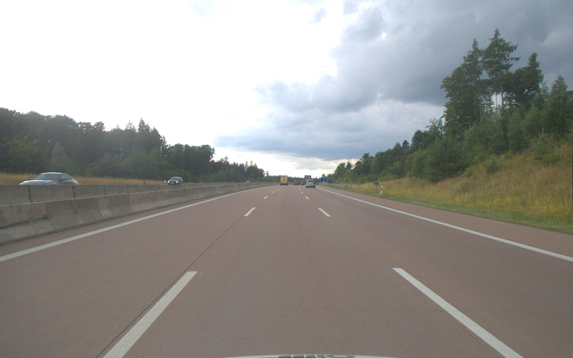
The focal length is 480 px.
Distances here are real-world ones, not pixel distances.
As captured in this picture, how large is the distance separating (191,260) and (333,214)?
41.2ft

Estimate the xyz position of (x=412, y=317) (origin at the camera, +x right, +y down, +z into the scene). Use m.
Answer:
(1.37, 1.52, 5.45)

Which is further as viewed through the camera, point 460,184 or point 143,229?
point 460,184

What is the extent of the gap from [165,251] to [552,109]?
147 feet

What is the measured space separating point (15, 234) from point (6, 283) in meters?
4.80

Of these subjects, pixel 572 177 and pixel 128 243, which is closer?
pixel 128 243

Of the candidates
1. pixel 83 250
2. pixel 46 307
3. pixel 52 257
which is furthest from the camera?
pixel 83 250

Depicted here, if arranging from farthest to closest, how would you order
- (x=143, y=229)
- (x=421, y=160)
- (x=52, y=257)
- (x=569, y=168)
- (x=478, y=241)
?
(x=421, y=160) > (x=569, y=168) > (x=143, y=229) > (x=478, y=241) > (x=52, y=257)

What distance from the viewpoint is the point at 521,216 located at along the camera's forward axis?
19079 mm

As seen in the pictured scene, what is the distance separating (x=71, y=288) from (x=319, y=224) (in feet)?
35.2

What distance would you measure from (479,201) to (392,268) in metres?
23.2

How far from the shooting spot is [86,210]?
50.8 ft

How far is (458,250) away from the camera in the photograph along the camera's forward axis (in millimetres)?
10654

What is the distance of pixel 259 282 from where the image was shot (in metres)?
7.14

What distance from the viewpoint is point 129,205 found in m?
19.7

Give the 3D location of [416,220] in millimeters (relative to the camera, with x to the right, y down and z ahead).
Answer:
(4904, 1630, 18825)

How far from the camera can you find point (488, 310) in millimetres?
5714

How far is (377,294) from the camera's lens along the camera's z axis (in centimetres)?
648

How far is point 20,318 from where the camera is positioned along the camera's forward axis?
522 centimetres

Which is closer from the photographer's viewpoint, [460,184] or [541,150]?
[541,150]

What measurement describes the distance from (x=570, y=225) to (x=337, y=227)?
7.64m

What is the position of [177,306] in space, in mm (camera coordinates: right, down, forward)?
(-1358, 1481, 5735)

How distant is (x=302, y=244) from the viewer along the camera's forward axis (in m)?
11.2
